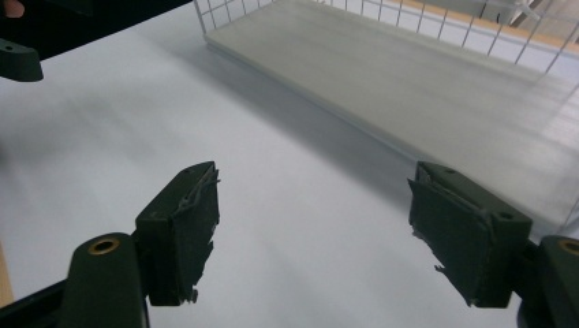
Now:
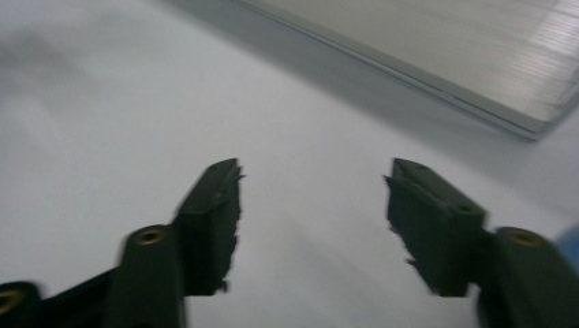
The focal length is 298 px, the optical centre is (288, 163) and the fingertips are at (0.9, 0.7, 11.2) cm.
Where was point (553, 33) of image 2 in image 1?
[566, 128]
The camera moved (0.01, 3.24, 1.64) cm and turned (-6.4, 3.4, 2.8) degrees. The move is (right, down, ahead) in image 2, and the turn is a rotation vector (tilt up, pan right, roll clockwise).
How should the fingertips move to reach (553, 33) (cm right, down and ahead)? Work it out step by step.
Same point in image 1: (566, 128)
Lens distortion: small
With the camera's turn undone = (566, 128) rotated by (6.4, -3.4, -2.8) degrees = (537, 84)
Shift in y = 84 − 33 = 51 px
Pixels from centre = 84 − 163 = -79 px
Depth = (focal length × move down − pixels from centre × move ahead) / shift = (298 × 3.24 − (-79) × 1.64) / 51 = (965.52 − (-129.56)) / 51 = 1095.08 / 51 = 21.5 cm
Right of the camera = (x − centre x) × depth / focal length = (553 − 288) × 21.5 / 298 = 19.1 cm
Down from the camera = (y − centre y) × depth / focal length = (33 − 163) × 21.5 / 298 = -9.4 cm
Offset = (right, down, depth) − fingertips = (19.1, -9.4, 21.5) − (0.9, 0.7, 11.2) = (18.2, -10.1, 10.3) cm
Between the fingers? no
